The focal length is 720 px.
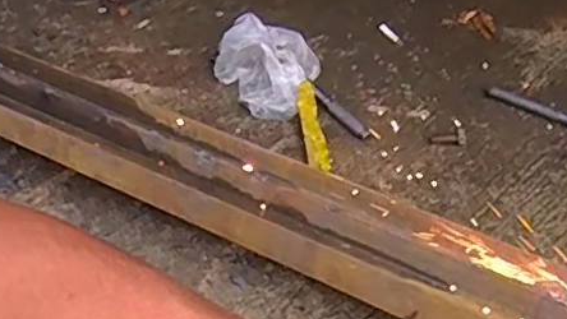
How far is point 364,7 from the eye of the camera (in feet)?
3.494

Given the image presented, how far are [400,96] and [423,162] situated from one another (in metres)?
0.115

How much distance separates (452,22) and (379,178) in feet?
1.069

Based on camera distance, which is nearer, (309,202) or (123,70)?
(309,202)

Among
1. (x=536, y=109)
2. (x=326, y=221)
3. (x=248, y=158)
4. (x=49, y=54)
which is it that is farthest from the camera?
(x=49, y=54)

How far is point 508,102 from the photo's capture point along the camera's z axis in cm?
91.7

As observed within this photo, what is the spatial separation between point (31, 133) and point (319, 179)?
1.041 feet

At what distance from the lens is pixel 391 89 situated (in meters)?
0.936

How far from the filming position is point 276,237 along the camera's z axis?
2.182 feet

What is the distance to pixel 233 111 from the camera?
3.006ft

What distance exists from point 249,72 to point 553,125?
15.12 inches

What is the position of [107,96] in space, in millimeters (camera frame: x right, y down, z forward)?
(-226, -81, 917)

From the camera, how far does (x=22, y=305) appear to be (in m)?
0.281

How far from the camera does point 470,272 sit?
2.207 ft

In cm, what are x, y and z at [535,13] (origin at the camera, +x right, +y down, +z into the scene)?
(37.2, -21.6, 107.3)

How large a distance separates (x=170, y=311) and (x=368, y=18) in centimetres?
78.4

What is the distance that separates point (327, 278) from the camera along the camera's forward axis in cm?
65.2

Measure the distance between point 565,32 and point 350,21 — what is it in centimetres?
30.4

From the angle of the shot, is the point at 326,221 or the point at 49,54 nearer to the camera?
the point at 326,221

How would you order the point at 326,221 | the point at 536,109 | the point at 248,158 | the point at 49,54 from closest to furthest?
1. the point at 326,221
2. the point at 248,158
3. the point at 536,109
4. the point at 49,54

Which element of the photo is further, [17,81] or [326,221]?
[17,81]

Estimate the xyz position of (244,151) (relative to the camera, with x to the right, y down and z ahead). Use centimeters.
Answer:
(-4.5, -1.0, 82.8)

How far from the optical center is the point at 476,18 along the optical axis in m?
1.048
